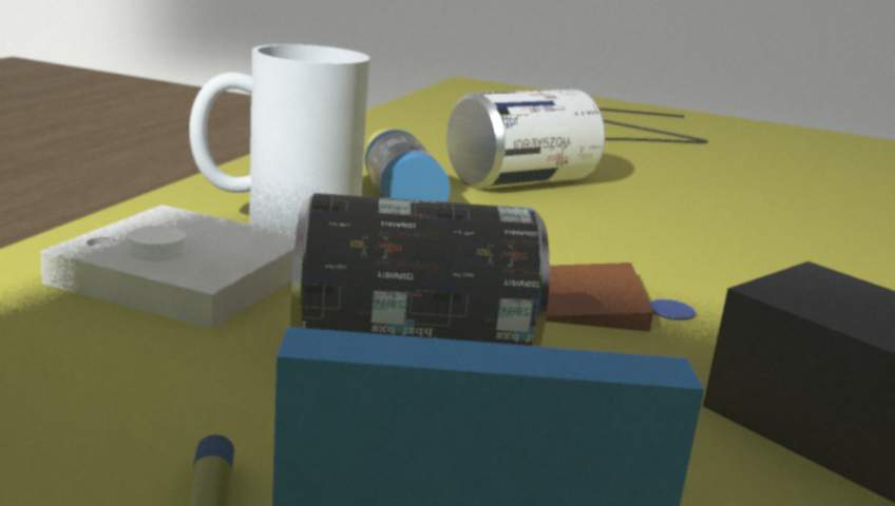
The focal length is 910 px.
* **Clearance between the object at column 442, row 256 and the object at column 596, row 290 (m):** 0.022
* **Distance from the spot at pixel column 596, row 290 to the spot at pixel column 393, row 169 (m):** 0.170
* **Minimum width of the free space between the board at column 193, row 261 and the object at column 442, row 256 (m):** 0.031
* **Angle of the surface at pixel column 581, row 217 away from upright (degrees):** 90
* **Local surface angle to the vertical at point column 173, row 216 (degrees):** 90
